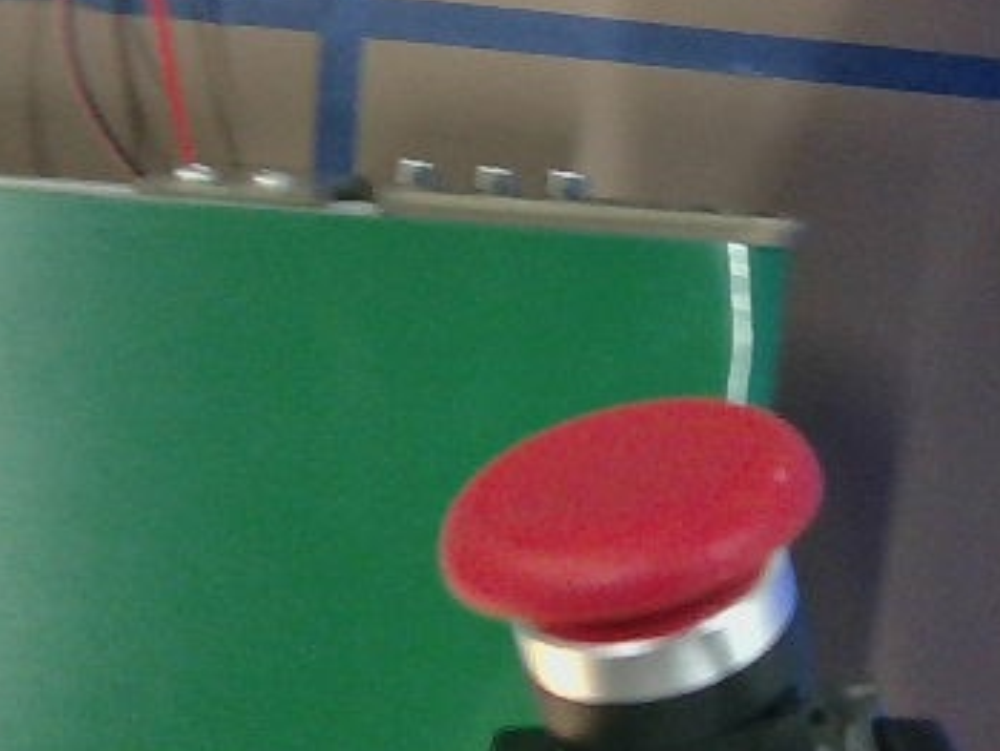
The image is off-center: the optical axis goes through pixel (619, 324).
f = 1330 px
Estimate the offset from the camera to the red button in m, expressed along x right, y down, z forward. Answer: (0.001, 0.021, 0.141)
